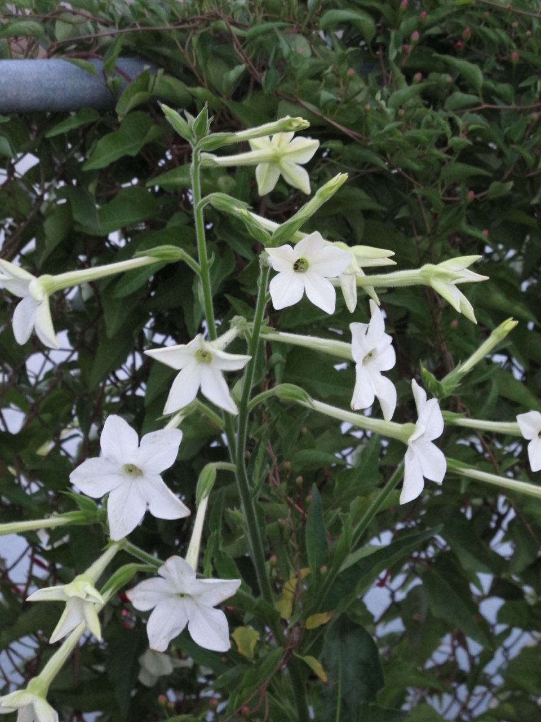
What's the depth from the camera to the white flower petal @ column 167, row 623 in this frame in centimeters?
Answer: 42.5 cm
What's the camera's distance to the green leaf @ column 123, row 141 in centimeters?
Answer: 61.3 cm
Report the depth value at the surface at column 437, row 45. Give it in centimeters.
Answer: 70.9 cm
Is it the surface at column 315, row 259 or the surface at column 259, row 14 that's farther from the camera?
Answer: the surface at column 259, row 14
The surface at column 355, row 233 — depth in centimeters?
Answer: 65.3 cm
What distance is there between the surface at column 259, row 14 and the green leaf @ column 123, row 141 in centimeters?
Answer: 10.3 cm
